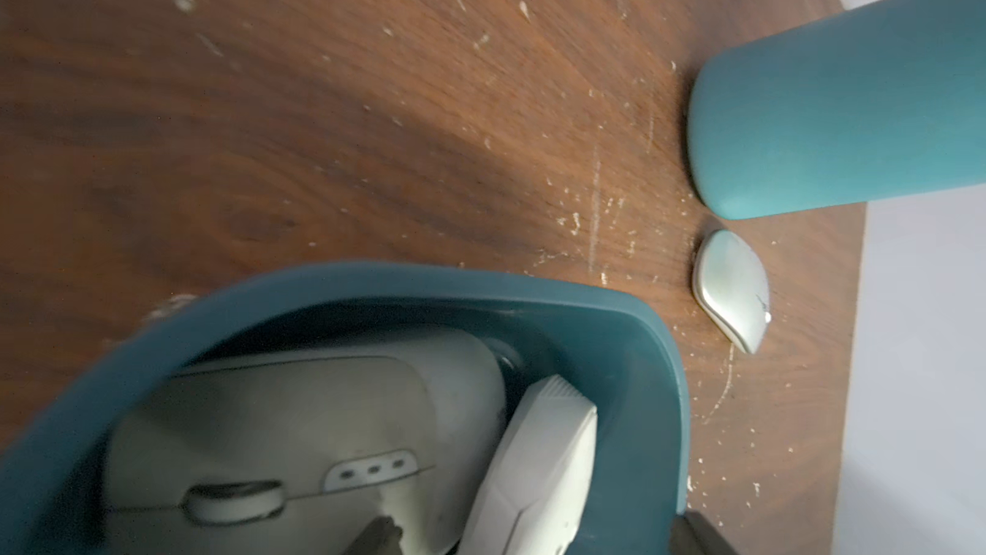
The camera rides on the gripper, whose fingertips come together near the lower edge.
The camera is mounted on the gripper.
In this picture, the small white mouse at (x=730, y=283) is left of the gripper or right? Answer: Looks like right.
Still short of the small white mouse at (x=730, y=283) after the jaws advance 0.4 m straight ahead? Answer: no
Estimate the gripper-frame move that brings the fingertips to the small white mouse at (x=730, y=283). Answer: You'd move 0.132 m to the right, 0.023 m down and 0.184 m forward.
